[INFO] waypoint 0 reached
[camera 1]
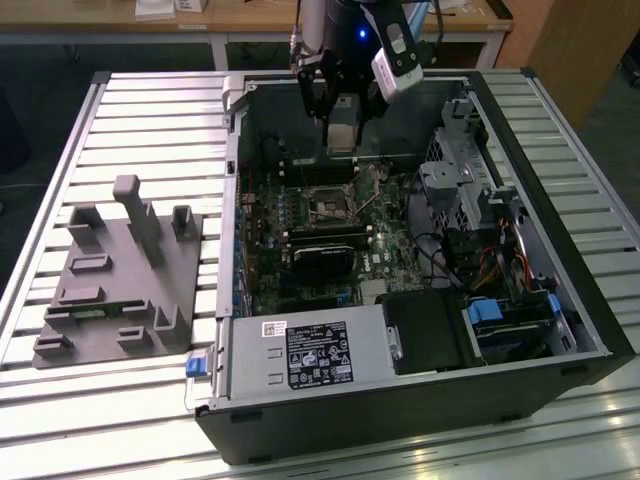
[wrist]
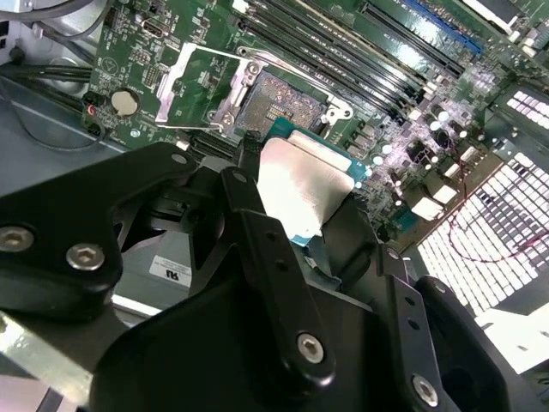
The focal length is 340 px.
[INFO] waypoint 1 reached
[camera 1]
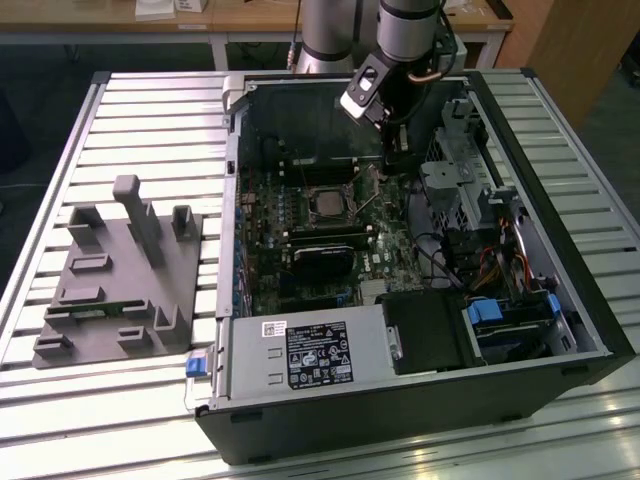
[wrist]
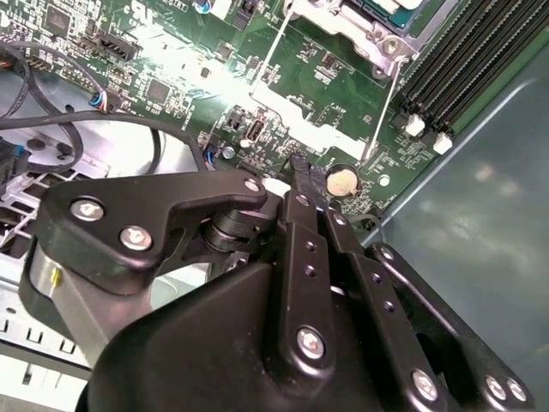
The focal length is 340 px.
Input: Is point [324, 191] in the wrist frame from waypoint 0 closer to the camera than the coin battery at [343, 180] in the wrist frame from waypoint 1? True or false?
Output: True.
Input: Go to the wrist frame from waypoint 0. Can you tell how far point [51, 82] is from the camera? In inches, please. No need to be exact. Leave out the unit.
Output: 11
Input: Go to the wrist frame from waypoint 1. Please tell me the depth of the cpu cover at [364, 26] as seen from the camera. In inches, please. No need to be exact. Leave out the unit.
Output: 6
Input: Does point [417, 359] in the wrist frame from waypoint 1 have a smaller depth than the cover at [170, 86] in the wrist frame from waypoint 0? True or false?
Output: True.
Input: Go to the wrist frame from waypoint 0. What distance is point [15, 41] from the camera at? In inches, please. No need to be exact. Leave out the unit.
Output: 10
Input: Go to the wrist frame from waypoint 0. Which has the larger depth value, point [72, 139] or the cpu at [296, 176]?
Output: point [72, 139]
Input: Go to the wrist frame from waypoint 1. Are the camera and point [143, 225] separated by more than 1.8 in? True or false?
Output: True.
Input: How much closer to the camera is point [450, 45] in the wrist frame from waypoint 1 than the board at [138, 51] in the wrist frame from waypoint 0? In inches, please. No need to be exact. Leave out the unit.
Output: 3
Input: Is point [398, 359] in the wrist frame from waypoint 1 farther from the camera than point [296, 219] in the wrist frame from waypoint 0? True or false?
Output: False.
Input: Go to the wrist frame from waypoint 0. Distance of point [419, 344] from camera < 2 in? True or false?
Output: False.
